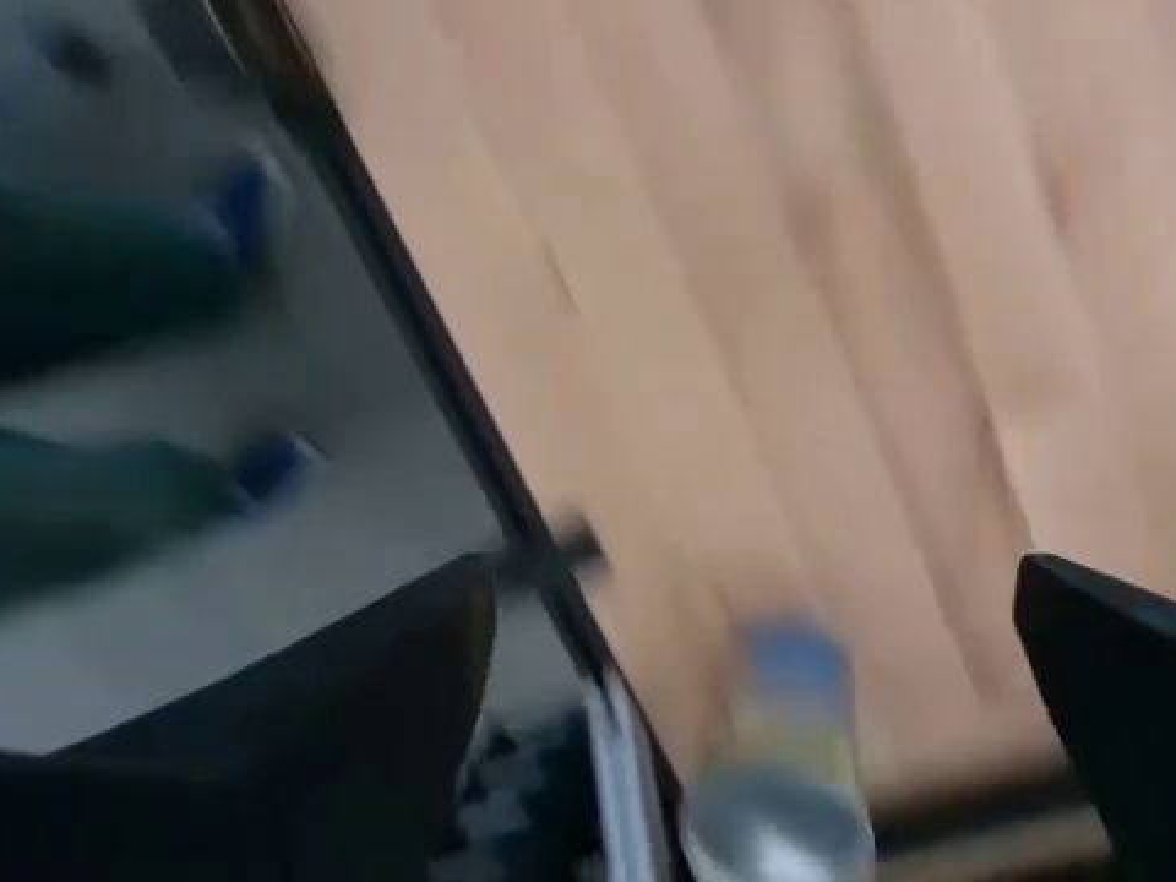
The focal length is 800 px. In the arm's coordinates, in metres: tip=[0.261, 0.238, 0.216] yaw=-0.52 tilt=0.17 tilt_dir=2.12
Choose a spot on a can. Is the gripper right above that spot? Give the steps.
Can: at (785, 760)
Spot straight below the gripper: (803, 346)
Gap right in the image ≈ 0.001 m
Gap up in the image ≈ -0.128 m
Image right, in the arm's axes = (cos(yaw), sin(yaw)) = (cos(-0.52), sin(-0.52)) = (0.868, -0.497)
Image up, in the arm's axes = (-sin(yaw), cos(yaw)) = (0.497, 0.868)
Move = gap right × image right + gap up × image up = 0.001 × (0.868, -0.497) + (-0.128) × (0.497, 0.868) = (-0.063, -0.112) m
New position = tip + move = (0.261, 0.238) + (-0.063, -0.112) = (0.198, 0.126) m
Distance to move = √((-0.063)² + (-0.112)²) = 0.129 m
Lined up (within 0.02 m)? 0.129 ≥ 0.02, so no
